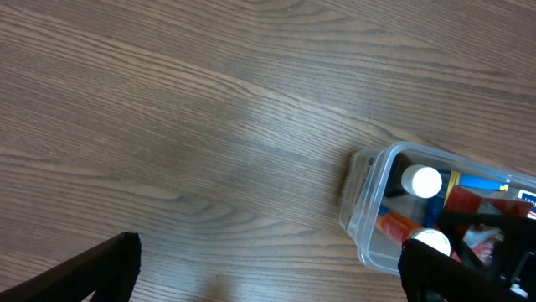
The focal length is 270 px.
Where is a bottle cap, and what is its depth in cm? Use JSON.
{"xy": [421, 176], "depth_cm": 25.2}
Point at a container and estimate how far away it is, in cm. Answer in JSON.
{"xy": [362, 198], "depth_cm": 28.6}
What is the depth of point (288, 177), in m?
0.357
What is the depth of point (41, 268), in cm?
33.2
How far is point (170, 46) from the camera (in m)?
0.333
